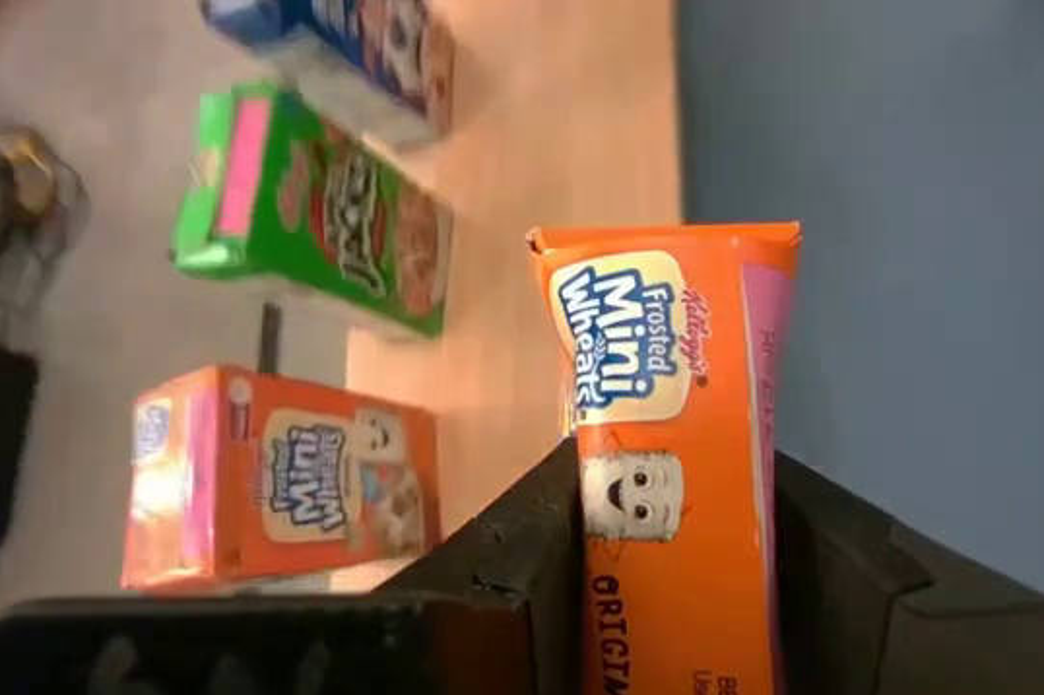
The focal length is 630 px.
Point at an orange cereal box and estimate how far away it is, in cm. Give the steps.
Location: (286, 464)
Opposite edges: (132, 479), (435, 479)
Size in the image = 435 − 132 = 303 px
True size ≈ 12.2 cm
Depth = focal length × true size ÷ size in the image = 630 × 12.2 ÷ 303 = 25.4 cm
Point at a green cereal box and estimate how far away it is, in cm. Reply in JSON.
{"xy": [303, 216], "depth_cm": 24.7}
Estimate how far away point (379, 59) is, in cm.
30.9
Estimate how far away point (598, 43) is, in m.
0.335
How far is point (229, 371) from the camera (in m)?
0.220
